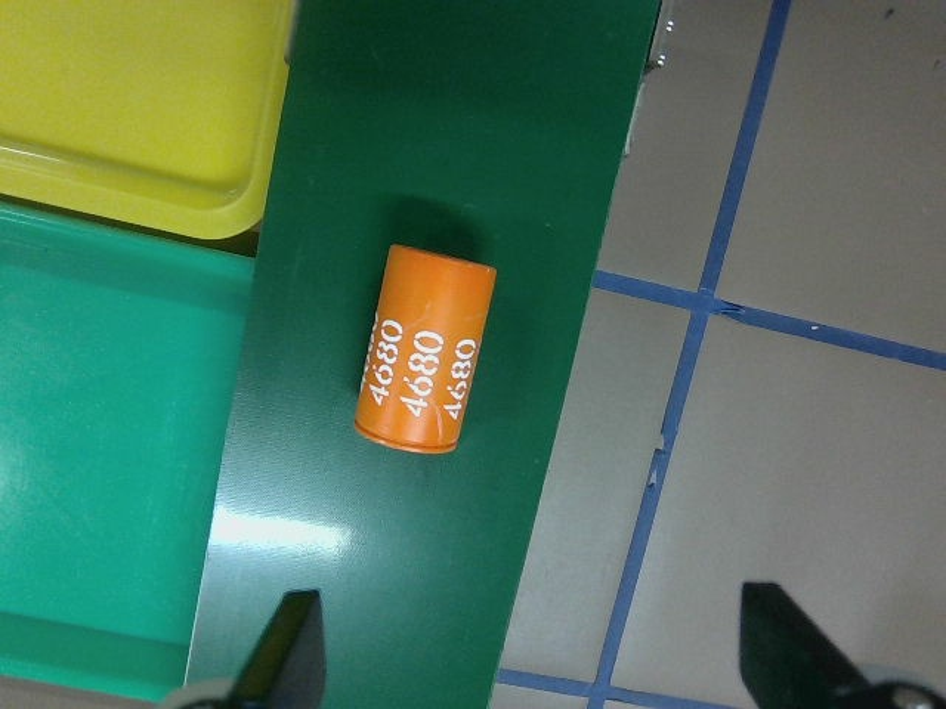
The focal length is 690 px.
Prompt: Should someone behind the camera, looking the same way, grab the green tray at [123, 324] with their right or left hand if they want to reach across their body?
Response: right

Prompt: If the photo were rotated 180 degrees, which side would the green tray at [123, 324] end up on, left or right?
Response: right

